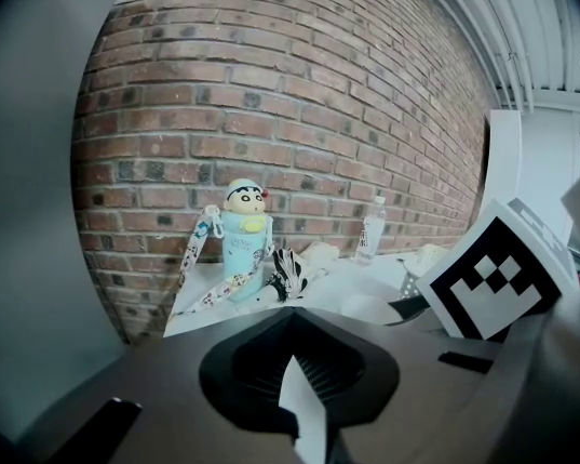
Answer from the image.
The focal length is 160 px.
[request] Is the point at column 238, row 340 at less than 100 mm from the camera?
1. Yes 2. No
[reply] 1
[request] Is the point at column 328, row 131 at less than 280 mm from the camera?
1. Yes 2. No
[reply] 2
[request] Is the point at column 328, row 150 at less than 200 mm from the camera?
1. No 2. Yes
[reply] 1
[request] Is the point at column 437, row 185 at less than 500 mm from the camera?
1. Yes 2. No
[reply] 2
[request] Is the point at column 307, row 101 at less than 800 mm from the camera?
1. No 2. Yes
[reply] 2
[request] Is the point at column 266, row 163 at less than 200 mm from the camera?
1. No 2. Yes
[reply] 1
